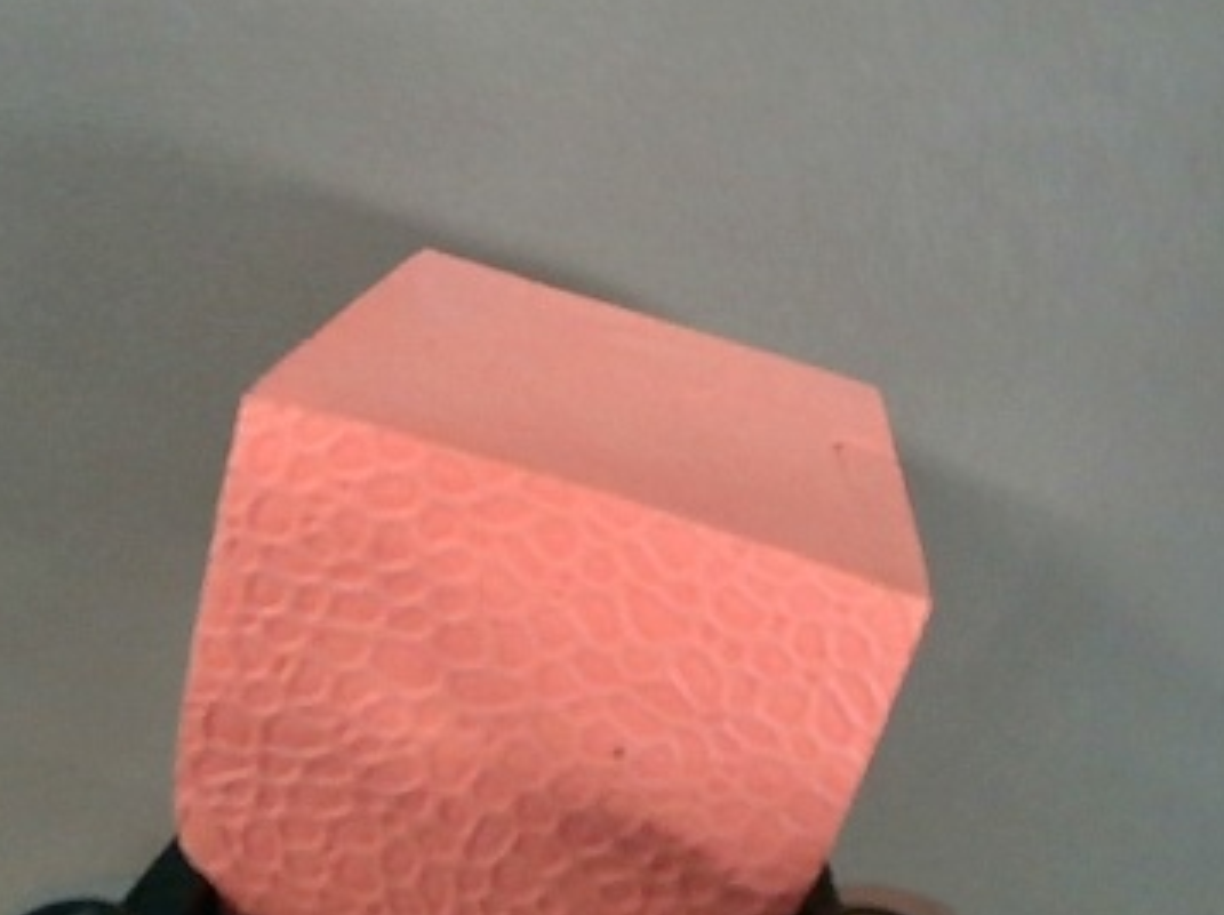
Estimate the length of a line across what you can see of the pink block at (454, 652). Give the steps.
Real size ≈ 5.5 cm
Edge pixels: (211, 567), (852, 792)
Apparent size = √((852 - 211)² + (792 - 567)²) = 679 px
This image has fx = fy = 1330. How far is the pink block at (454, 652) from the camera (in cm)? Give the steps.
Depth = focal length · real size / apparent size = 1330 · 5.5 / 679 = 10.8 cm
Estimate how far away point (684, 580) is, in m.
0.104
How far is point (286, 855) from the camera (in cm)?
11.6
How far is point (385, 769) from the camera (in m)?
0.111
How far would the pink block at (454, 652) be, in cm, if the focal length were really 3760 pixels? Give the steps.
Depth = focal length · real size / apparent size = 3760 · 5.5 / 679 = 30.5 cm
